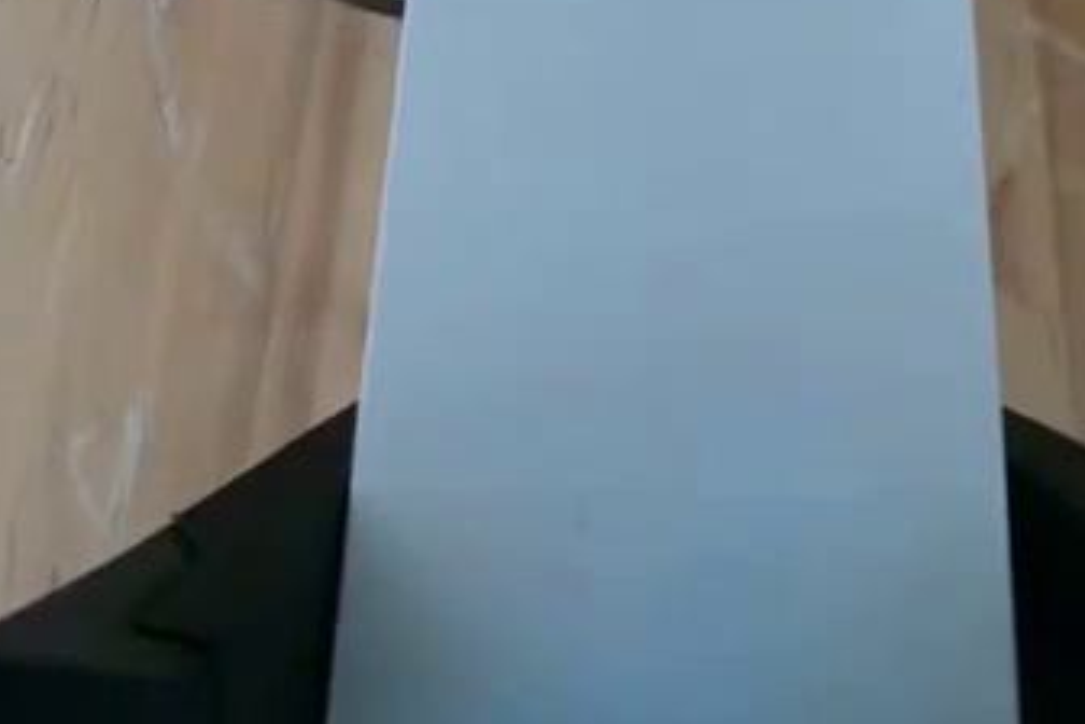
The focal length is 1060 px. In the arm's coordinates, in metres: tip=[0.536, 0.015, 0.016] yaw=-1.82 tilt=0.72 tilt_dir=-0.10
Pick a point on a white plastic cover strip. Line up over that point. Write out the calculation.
White plastic cover strip: at (676, 625)
Going straight down, the gripper lands at: (686, 456)
Error right in the image: about -0.001 m
Error up in the image: about -0.018 m
Image right, in the arm's axes = (cos(yaw), sin(yaw)) = (cos(-1.82), sin(-1.82)) = (-0.247, -0.969)
Image up, in the arm's axes = (-sin(yaw), cos(yaw)) = (0.969, -0.247)
Move = error right * image right + error up * image up = -0.001 * (-0.247, -0.969) + (-0.018) * (0.969, -0.247) = (-0.017, 0.005) m
Goal = tip + move = (0.536, 0.015) + (-0.017, 0.005) = (0.519, 0.020) m
Distance to move = sqrt((-0.017)^2 + 0.005^2) = 0.018 m
Lined up to begin with (within 0.02 m)? 0.018 < 0.02, so yes
